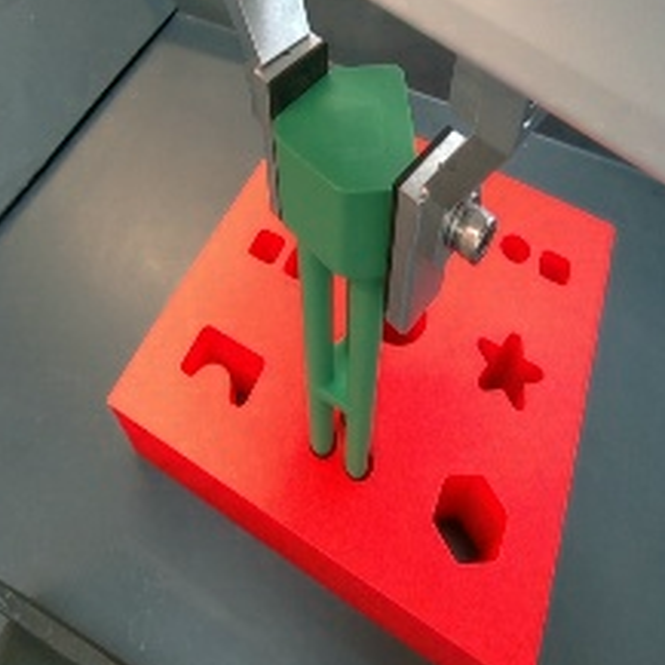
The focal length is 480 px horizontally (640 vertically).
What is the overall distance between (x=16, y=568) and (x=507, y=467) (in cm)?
26.8

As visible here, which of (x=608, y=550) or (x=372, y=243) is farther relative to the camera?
(x=608, y=550)

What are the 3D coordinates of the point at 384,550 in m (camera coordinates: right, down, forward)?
(0.024, 0.075, 0.219)

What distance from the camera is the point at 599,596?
0.260 m

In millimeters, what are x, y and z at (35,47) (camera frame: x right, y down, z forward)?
(-251, -181, 400)

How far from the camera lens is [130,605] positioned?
25.3 cm

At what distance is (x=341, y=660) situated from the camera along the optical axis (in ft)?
0.799

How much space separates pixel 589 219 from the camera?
1.027 feet

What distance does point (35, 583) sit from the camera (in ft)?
0.841

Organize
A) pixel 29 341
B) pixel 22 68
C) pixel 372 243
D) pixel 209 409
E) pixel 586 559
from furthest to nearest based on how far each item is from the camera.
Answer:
pixel 22 68 → pixel 29 341 → pixel 586 559 → pixel 209 409 → pixel 372 243

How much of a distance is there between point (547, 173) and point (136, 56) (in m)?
0.390

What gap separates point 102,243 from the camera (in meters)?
0.362

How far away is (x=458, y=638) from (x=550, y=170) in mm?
313

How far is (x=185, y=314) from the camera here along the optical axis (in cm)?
27.5

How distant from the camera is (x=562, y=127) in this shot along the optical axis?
1.356 feet

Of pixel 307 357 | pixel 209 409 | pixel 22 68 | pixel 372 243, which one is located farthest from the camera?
pixel 22 68

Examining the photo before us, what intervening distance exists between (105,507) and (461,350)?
21.6 centimetres

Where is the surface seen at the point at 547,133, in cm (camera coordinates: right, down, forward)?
(18.8, -13.1, 42.1)

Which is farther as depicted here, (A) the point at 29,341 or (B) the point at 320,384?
(A) the point at 29,341

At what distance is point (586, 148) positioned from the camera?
1.360ft

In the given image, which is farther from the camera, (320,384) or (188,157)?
(188,157)

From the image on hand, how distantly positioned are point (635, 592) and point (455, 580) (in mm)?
124

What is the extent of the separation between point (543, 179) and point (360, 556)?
300mm
